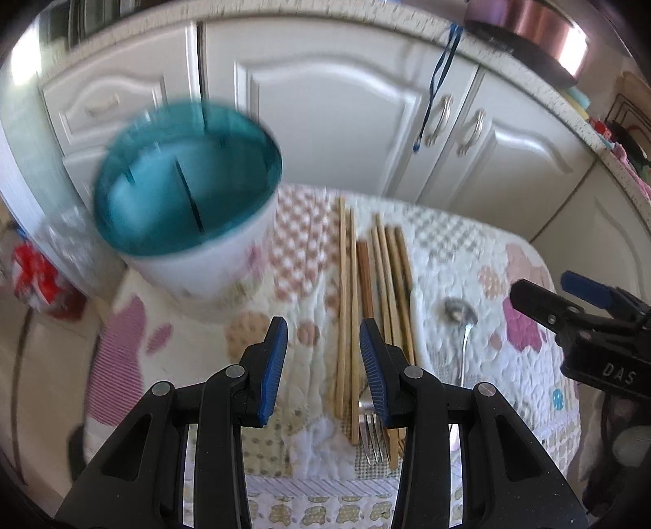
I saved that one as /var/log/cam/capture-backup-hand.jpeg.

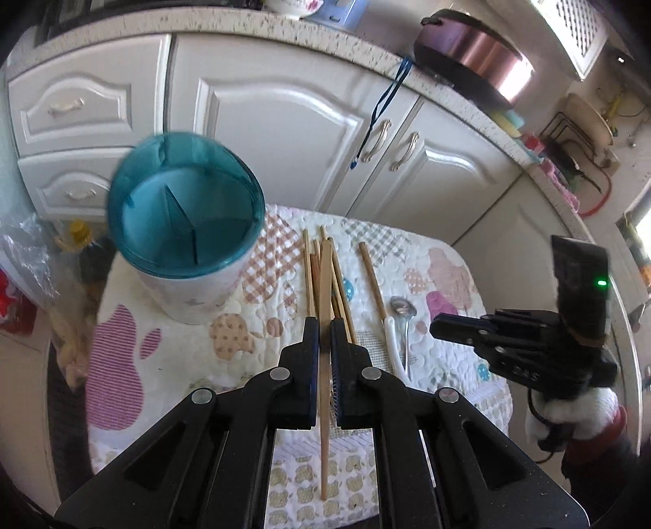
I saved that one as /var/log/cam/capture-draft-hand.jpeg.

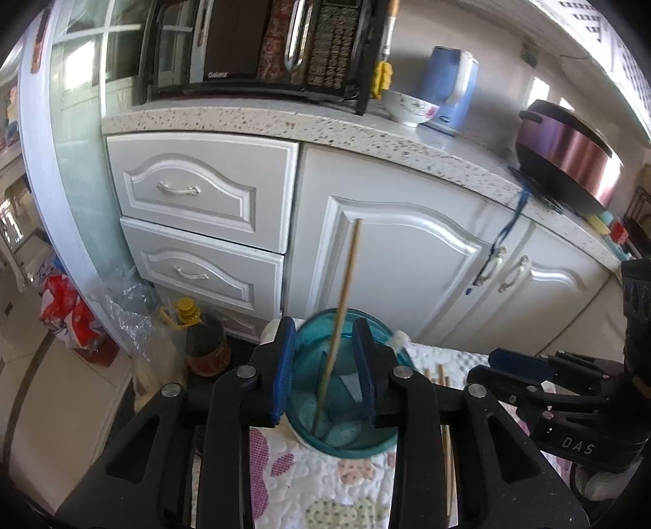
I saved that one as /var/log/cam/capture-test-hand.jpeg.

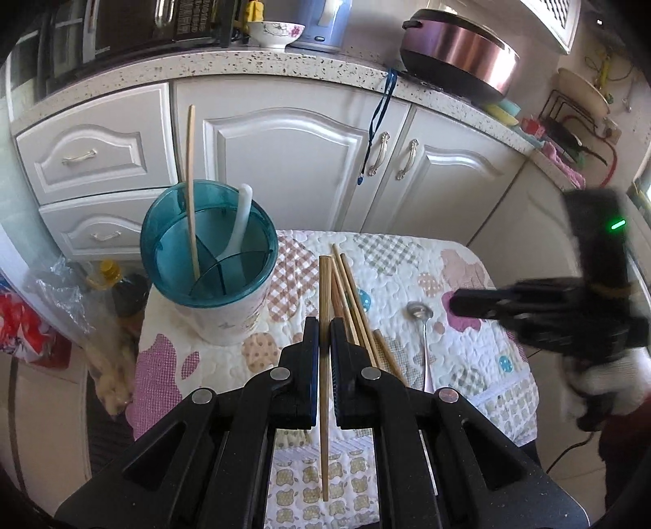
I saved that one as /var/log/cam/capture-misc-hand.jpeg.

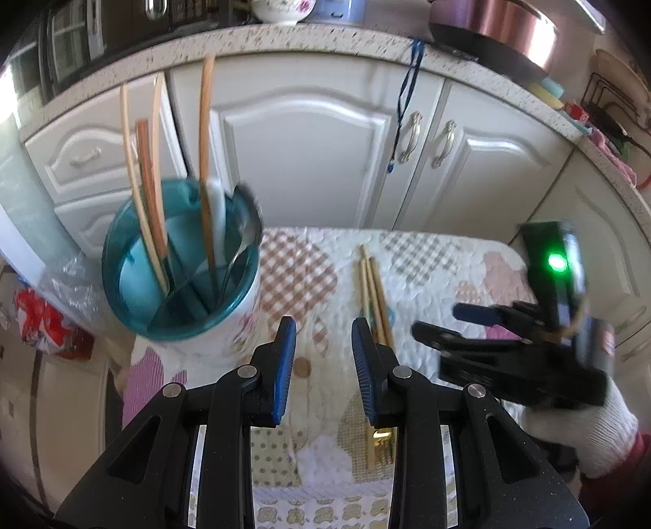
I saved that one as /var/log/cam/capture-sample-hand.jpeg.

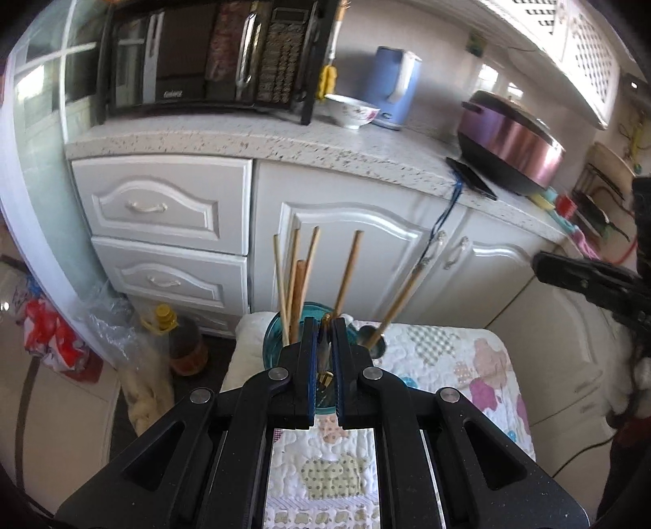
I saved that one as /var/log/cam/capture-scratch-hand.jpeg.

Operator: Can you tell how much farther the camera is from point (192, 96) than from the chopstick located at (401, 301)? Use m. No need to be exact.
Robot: 0.14 meters, approximately.
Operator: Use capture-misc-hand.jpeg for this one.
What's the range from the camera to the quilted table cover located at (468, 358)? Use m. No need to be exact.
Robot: 0.31 meters.
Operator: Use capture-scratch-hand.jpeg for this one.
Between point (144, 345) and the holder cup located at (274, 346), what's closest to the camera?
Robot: The holder cup located at (274, 346), I think.
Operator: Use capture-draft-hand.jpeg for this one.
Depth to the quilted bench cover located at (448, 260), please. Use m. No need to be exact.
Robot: Roughly 0.45 meters from the viewpoint.
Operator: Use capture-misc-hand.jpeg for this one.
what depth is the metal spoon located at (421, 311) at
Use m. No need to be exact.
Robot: Roughly 0.35 meters from the viewpoint.
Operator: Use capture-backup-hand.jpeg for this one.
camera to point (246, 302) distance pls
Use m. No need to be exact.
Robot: 0.19 meters.
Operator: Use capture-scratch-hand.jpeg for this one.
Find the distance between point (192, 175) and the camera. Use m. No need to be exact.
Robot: Roughly 0.39 meters from the viewpoint.
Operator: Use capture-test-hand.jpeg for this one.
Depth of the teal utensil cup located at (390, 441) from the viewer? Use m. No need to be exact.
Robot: It's 0.16 meters away.
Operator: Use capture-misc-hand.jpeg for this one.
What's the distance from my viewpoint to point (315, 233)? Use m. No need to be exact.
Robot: Somewhere near 0.40 meters.
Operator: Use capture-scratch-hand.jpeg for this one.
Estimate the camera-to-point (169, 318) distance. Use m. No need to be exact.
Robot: 0.55 meters.
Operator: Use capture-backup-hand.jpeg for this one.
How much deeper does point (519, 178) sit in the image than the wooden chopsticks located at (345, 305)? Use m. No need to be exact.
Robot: Depth difference is 0.19 meters.
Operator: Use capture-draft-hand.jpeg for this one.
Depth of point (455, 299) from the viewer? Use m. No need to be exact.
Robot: Approximately 0.39 meters.
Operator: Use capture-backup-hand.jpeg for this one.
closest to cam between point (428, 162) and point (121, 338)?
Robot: Point (121, 338) is in front.
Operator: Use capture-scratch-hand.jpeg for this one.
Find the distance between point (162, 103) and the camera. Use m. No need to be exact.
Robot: I'd estimate 0.38 meters.
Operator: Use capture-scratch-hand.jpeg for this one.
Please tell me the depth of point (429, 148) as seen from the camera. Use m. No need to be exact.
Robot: Roughly 0.58 meters from the viewpoint.
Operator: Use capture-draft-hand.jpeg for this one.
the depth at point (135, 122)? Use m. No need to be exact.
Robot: It's 0.30 meters away.
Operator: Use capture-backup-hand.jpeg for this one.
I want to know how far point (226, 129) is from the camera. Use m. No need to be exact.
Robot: About 0.15 meters.
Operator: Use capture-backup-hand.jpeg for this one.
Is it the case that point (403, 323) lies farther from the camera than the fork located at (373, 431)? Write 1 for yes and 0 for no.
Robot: 1
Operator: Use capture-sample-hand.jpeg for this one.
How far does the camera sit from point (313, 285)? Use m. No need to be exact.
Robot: The camera is 0.29 meters from point (313, 285).
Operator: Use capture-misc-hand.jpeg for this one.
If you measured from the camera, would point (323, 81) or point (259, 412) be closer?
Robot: Point (259, 412) is in front.
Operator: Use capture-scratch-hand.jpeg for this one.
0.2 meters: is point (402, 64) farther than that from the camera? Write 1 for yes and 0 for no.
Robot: 1
